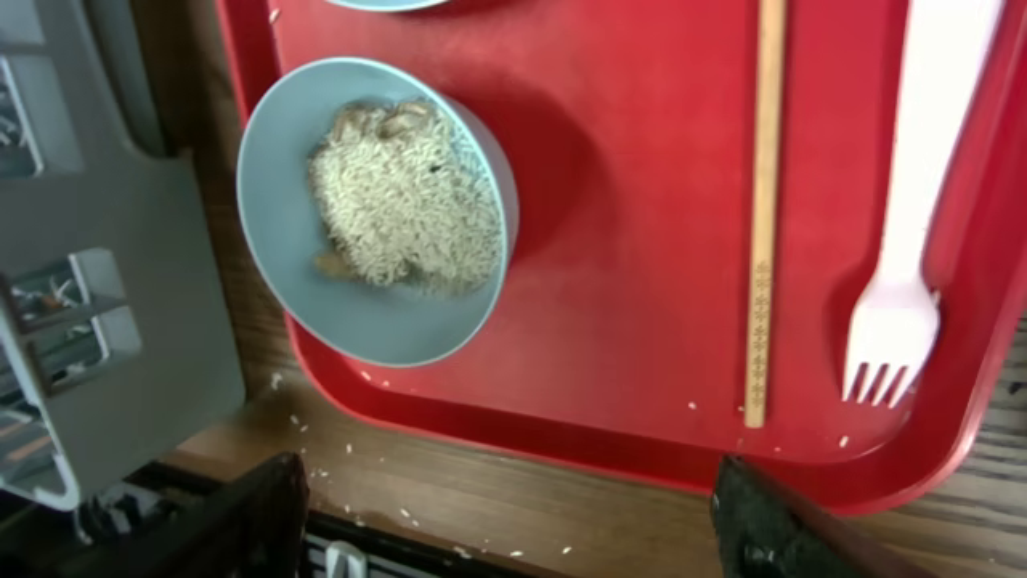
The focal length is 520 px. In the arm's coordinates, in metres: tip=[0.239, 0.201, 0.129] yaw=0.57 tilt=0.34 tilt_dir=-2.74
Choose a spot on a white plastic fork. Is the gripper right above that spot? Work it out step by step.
White plastic fork: at (950, 24)
Spot straight below the gripper: (620, 257)
Offset right in the image: about 0.089 m
Offset up in the image: about 0.084 m
Image right, in the arm's axes = (cos(yaw), sin(yaw)) = (cos(0.57), sin(0.57)) = (0.842, 0.540)
Image up, in the arm's axes = (-sin(yaw), cos(yaw)) = (-0.540, 0.842)
Move = offset right * image right + offset up * image up = 0.089 * (0.842, 0.540) + 0.084 * (-0.540, 0.842) = (0.030, 0.119) m
Target = tip + move = (0.239, 0.201) + (0.030, 0.119) = (0.269, 0.320) m
Distance to move = sqrt(0.030^2 + 0.119^2) = 0.123 m
Lined up (within 0.02 m)? 0.123 >= 0.02, so no
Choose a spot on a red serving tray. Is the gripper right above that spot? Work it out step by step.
Red serving tray: at (594, 382)
Spot straight below the gripper: (620, 257)
Offset right in the image: about -0.007 m
Offset up in the image: about -0.062 m
Image right, in the arm's axes = (cos(yaw), sin(yaw)) = (cos(0.57), sin(0.57)) = (0.842, 0.540)
Image up, in the arm's axes = (-sin(yaw), cos(yaw)) = (-0.540, 0.842)
Move = offset right * image right + offset up * image up = -0.007 * (0.842, 0.540) + (-0.062) * (-0.540, 0.842) = (0.028, -0.056) m
Target = tip + move = (0.239, 0.201) + (0.028, -0.056) = (0.267, 0.145) m
Distance to move = sqrt(0.028^2 + (-0.056)^2) = 0.063 m
Lined up (within 0.02 m)? 0.063 >= 0.02, so no
